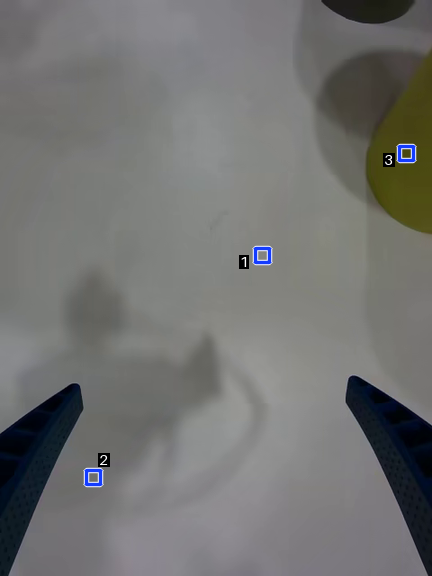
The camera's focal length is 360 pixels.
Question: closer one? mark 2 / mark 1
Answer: mark 2

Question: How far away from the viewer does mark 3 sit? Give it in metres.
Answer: ~0.331 meters

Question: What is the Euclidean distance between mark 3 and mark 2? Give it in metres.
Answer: ~0.415 meters

